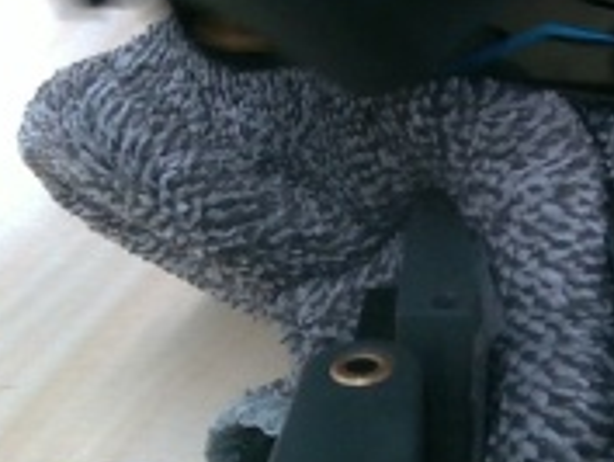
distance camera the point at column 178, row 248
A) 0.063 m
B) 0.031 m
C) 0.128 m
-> C) 0.128 m
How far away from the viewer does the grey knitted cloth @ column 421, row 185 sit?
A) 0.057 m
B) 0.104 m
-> B) 0.104 m
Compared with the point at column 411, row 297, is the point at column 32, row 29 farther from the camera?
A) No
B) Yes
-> B) Yes
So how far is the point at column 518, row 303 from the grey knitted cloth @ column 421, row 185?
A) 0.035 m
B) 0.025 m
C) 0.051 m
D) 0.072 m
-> B) 0.025 m
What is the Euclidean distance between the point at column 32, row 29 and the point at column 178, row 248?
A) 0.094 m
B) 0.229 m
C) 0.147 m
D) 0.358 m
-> C) 0.147 m
